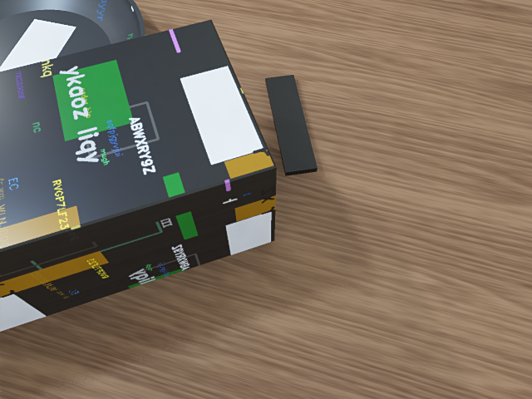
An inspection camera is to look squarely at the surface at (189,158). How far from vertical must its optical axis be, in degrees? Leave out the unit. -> 0
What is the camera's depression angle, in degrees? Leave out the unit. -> 61
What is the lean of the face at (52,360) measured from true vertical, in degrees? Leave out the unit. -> 90
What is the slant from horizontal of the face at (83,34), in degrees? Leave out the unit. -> 0
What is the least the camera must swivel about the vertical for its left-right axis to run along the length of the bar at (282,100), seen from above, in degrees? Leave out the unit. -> 81
